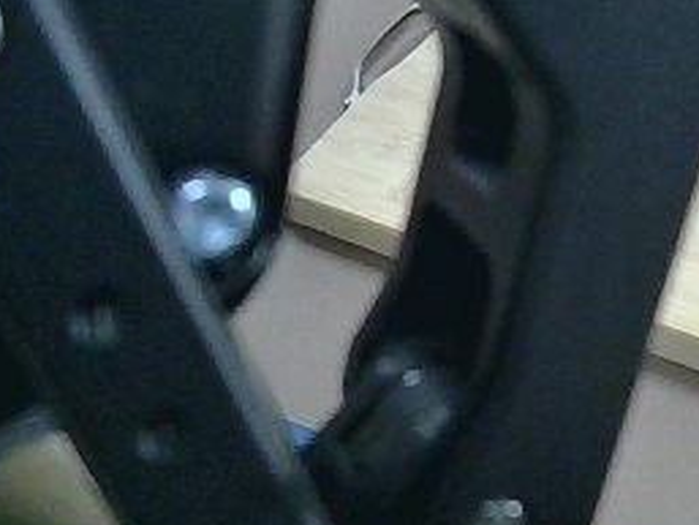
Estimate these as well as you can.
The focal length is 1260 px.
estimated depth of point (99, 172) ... 8.2 centimeters.
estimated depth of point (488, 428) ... 10.4 centimeters.
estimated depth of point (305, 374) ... 45.2 centimeters.
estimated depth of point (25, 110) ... 7.9 centimeters.
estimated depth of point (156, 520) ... 9.5 centimeters.
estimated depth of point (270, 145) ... 8.9 centimeters.
